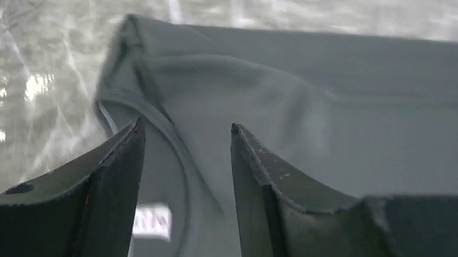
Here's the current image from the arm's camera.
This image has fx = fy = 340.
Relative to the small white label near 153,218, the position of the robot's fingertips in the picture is higher.
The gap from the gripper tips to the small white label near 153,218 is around 15 centimeters.
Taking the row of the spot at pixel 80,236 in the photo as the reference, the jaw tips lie above it.
